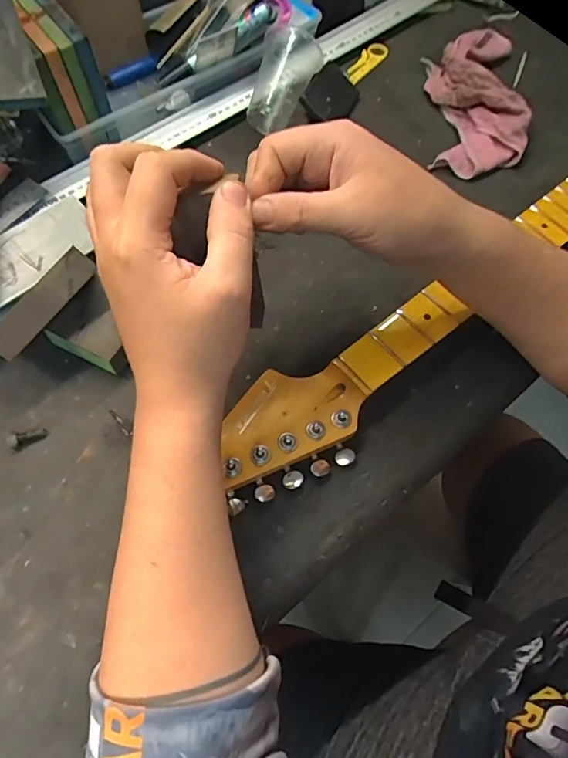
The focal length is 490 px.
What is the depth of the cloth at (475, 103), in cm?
57.0
